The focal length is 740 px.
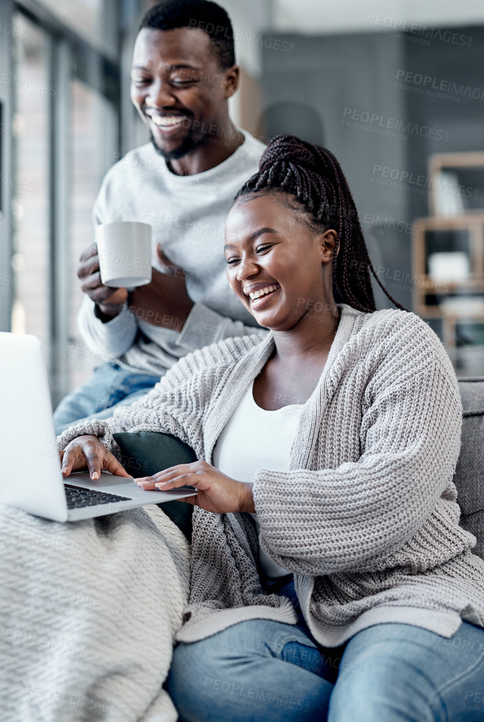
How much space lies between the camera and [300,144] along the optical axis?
138 centimetres

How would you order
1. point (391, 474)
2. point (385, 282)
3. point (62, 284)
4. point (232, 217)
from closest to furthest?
point (391, 474)
point (232, 217)
point (62, 284)
point (385, 282)

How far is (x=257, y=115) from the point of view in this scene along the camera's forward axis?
4.34 m

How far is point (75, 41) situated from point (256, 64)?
129cm

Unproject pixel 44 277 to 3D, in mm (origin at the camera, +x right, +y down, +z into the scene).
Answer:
(-883, -372, 3318)

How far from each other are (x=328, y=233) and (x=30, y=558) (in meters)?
0.75

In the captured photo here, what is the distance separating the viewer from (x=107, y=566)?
0.94 metres

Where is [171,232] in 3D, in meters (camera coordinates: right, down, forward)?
(-0.17, -0.32, 1.83)

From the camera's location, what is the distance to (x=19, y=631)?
878mm

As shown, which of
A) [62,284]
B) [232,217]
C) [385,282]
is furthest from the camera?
[385,282]

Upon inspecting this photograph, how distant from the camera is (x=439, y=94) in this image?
439 centimetres

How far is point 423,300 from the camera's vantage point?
446 centimetres

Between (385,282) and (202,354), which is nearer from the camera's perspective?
(202,354)

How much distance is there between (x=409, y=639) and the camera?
0.94 m

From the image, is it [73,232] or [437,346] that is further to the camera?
[73,232]

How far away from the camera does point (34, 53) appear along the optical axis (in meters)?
3.21

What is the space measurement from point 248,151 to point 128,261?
53cm

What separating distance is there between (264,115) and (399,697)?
3.94 metres

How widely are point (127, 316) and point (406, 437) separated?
2.93 feet

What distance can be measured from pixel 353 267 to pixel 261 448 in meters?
0.39

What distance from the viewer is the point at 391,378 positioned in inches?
44.3

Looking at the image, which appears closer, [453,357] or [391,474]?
[391,474]

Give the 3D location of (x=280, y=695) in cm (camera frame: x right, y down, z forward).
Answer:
(5, 43, 97)
